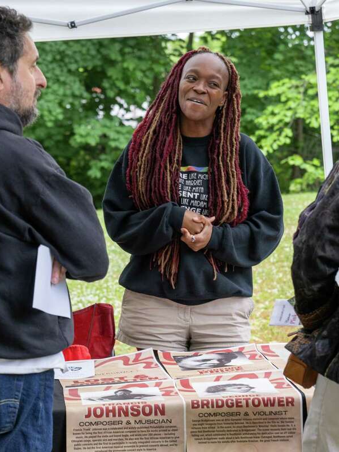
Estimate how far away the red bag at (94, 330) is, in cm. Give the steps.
Edge pixels: (96, 303), (96, 359)
True span ≈ 21.1 cm
Apparent span = 359 - 303 = 56 px
Focal length ≈ 720 px
Distance = focal length · true span / apparent span = 720 · 21.1 / 56 = 271.3 cm
